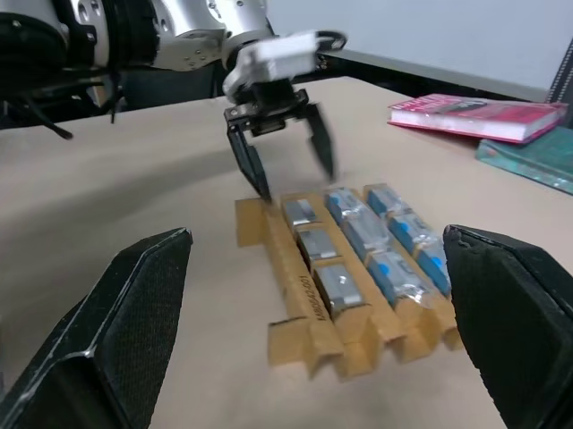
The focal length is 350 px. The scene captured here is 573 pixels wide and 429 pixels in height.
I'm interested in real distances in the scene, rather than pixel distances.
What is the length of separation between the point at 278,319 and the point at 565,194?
0.43 meters

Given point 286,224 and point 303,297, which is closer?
point 303,297

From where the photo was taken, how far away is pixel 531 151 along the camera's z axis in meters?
0.50

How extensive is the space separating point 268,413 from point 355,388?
6.0 cm

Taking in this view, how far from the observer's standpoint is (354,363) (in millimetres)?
237

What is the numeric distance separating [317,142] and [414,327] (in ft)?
0.62

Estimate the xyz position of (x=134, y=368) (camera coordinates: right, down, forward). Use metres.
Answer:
(-0.027, 0.029, 0.065)

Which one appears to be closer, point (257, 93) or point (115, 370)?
point (115, 370)

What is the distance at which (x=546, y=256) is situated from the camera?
0.235 feet

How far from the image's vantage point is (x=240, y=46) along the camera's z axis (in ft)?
1.03

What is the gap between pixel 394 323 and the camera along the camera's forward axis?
0.785 ft

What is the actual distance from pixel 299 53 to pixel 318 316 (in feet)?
0.62

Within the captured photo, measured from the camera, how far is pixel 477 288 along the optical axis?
8.1cm

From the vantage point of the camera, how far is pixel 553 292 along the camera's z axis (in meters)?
0.06

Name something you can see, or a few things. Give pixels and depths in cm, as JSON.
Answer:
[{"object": "tray", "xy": [291, 269], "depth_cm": 27.6}]

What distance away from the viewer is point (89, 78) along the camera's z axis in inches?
11.24

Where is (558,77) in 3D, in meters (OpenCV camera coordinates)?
(0.555, -0.273, 0.700)

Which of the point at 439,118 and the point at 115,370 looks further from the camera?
the point at 439,118
